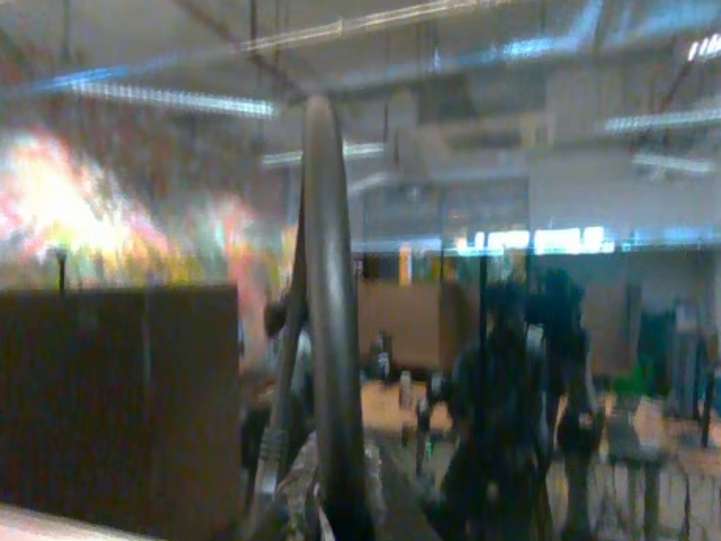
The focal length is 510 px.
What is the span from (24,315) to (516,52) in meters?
1.086

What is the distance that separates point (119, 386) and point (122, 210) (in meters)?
0.441

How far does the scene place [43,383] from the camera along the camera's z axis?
101.2 centimetres

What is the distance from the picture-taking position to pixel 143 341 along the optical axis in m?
1.038

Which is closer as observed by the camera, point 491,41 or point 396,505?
point 396,505

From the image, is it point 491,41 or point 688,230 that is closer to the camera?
point 688,230

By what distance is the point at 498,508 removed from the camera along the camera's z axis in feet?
2.087

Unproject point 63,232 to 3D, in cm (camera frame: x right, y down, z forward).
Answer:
(-71.4, -9.2, 119.6)

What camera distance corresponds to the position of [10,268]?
3.857ft

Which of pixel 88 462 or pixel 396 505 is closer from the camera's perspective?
pixel 396 505

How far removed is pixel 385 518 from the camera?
2.56 inches

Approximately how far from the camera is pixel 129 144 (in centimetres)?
122.8

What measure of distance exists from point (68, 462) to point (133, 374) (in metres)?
0.213

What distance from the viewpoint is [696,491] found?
1.828 ft

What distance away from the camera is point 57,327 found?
3.373 ft

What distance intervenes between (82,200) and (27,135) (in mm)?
201

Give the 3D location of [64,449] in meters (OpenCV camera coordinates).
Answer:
(-0.596, 0.361, 1.002)
